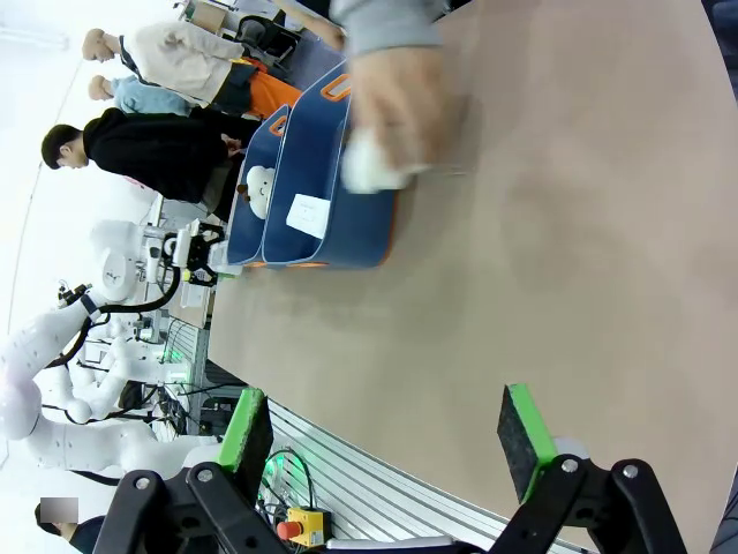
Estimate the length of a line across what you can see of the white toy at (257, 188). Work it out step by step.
Real size ≈ 8.5 cm
Opposite edges: (253, 211), (262, 167)
Size in pixels = √((262 − 253)² + (211 − 167)²) = 45 px
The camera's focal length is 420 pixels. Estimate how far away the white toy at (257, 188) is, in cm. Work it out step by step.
Depth = focal length × real size ÷ size in pixels = 420 × 8.5 ÷ 45 = 79.3 cm
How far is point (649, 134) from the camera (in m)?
0.27
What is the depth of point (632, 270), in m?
0.27
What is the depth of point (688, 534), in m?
0.19
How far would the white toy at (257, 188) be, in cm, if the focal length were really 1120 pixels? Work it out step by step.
Depth = focal length × real size ÷ size in pixels = 1120 × 8.5 ÷ 45 = 211.6 cm
